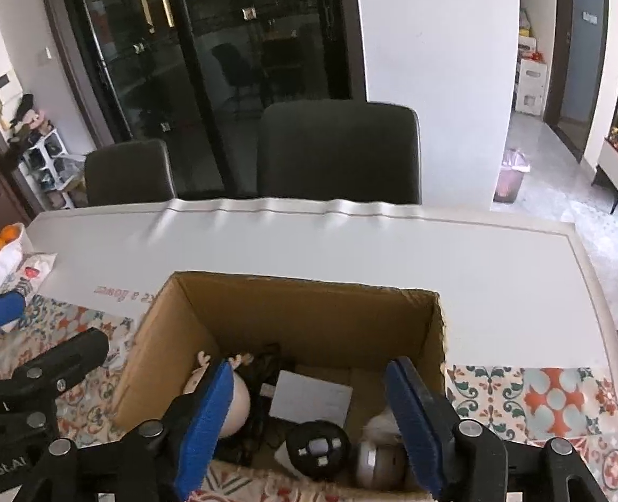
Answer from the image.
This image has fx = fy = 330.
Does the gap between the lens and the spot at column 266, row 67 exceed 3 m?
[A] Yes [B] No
[B]
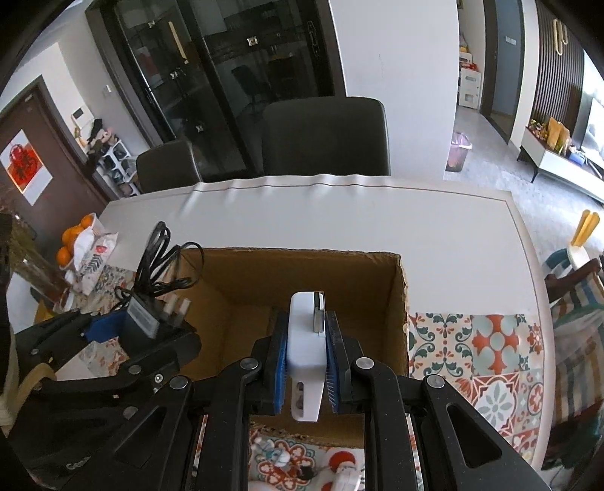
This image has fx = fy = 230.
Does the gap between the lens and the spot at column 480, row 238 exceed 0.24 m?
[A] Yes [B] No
[A]
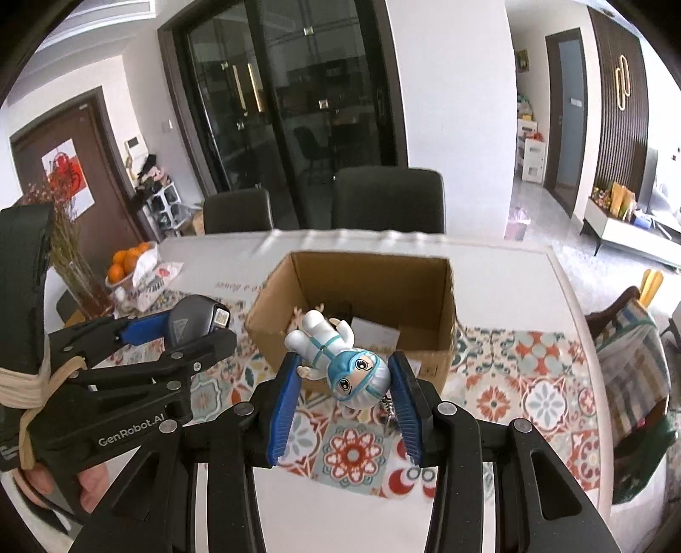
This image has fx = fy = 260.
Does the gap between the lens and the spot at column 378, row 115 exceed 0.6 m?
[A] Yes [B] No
[A]
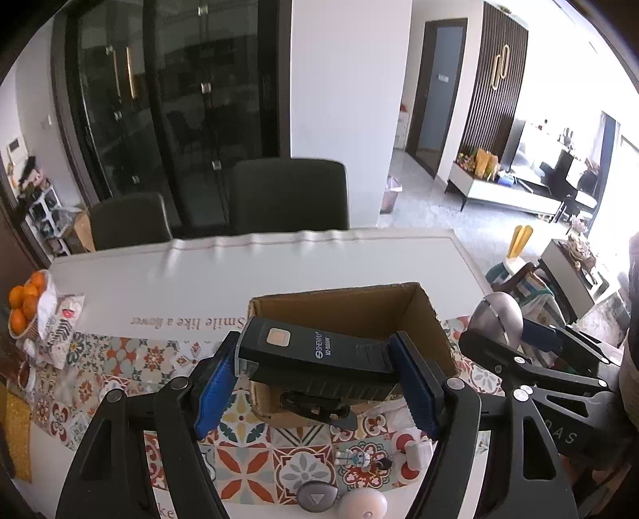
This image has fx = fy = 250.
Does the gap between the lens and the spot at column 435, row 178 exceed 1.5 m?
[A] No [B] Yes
[B]
